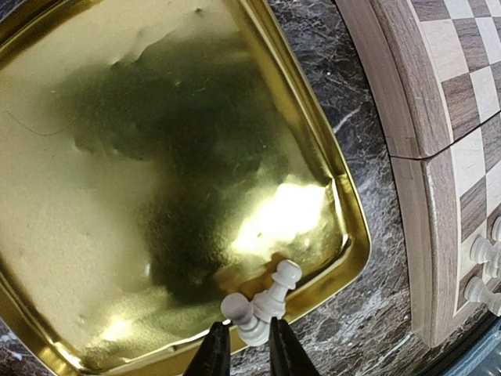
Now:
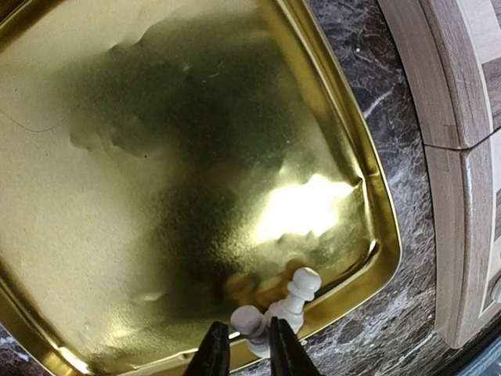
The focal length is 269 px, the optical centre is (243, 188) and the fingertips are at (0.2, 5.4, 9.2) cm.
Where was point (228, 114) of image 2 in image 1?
[213, 123]
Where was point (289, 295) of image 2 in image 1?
[274, 284]
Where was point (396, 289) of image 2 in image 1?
[370, 289]
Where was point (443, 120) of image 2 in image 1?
[405, 133]
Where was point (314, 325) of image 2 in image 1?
[294, 314]
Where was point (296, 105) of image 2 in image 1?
[271, 114]
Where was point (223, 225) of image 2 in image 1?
[209, 219]
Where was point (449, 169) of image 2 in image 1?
[413, 177]
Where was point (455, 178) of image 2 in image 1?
[418, 185]
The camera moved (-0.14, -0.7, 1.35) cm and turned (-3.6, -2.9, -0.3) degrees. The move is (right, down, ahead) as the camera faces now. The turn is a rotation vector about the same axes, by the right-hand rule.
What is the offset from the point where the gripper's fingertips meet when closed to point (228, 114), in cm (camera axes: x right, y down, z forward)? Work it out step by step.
Match in image 1: (213, 123)
Lens distortion: small
Without the rotation = (213, 123) rotated by (3.6, 2.9, 0.3) degrees = (227, 105)
Parallax in y = 105 - 114 = -9 px, too small to triangulate
Depth: about 8.5 cm
Right of the camera = (x - centre x) * depth / focal length = (228 - 243) * 8.5 / 269 = -0.5 cm
Down from the camera = (y - centre y) * depth / focal length = (114 - 188) * 8.5 / 269 = -2.3 cm
Offset = (right, down, depth) - fingertips = (-0.5, -2.3, 8.5) - (0.2, 5.4, 9.2) = (-0.7, -7.7, -0.7) cm
Would closing now pinch that exact spot? no
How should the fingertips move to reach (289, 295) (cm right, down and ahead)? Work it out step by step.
Match in image 1: (274, 284)
Lens distortion: too large to triangulate
Depth: about 10.2 cm
Right of the camera: about 1.8 cm
Down from the camera: about 4.3 cm
Offset = (right, down, depth) - fingertips = (1.8, 4.3, 10.2) - (0.2, 5.4, 9.2) = (1.6, -1.1, 1.0) cm
Would closing now pinch that exact spot? maybe
